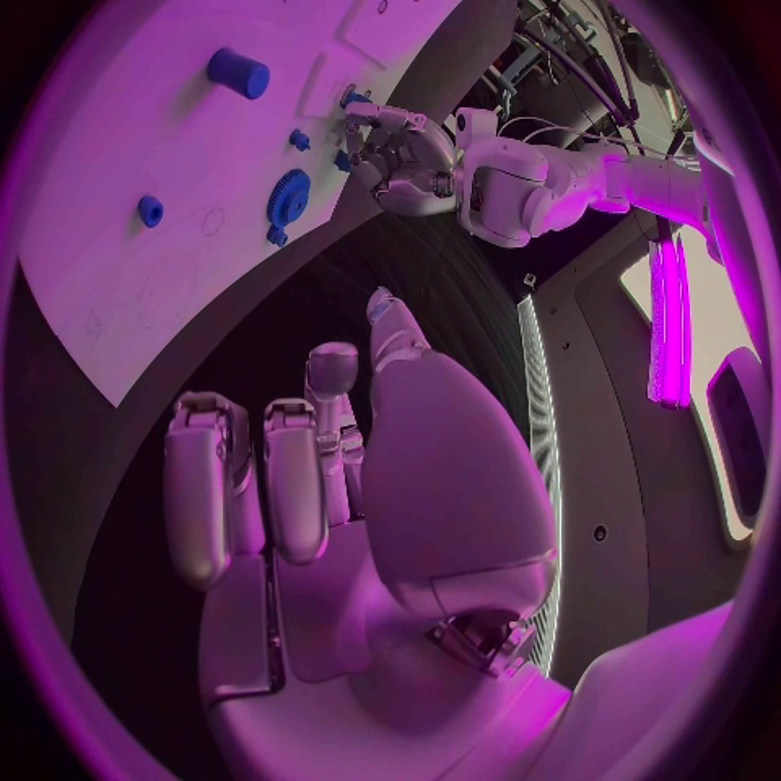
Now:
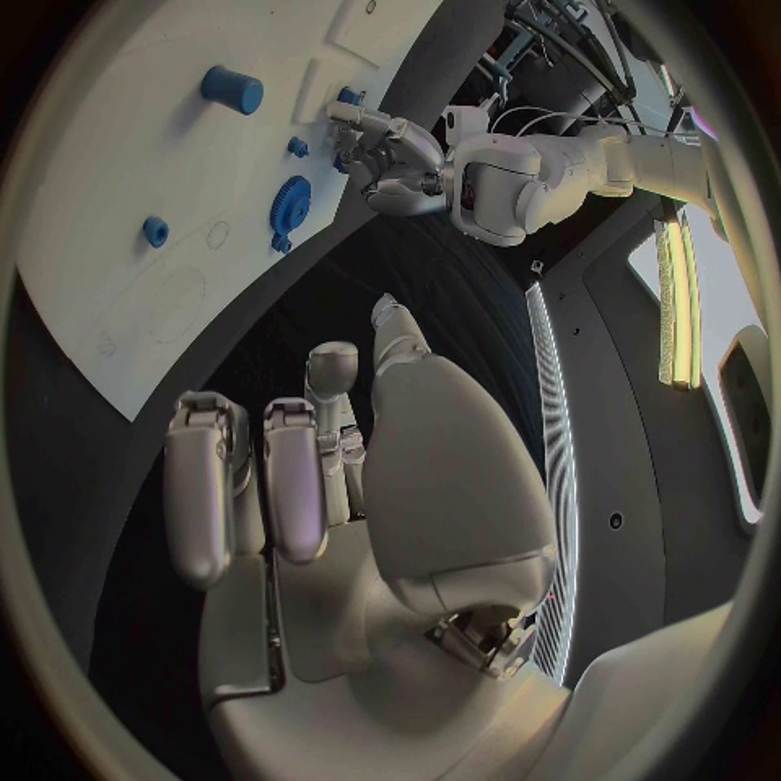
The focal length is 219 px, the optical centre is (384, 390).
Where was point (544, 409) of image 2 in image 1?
[531, 421]
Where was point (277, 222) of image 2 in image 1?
[274, 214]
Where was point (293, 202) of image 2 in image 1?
[292, 195]
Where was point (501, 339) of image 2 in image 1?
[492, 349]
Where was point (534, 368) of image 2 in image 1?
[523, 380]
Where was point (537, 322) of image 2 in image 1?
[528, 335]
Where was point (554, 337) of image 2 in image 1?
[544, 351]
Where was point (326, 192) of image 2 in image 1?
[325, 189]
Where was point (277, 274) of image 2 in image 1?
[271, 267]
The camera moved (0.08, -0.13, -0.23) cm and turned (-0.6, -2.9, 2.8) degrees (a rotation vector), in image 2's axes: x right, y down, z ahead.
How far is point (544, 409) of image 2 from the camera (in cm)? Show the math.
Match in image 1: (531, 421)
Lens distortion: too large to triangulate
Depth ≈ 149.5 cm
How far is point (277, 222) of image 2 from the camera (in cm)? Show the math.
Match in image 1: (274, 214)
Lens distortion: too large to triangulate
Depth ≈ 19.6 cm
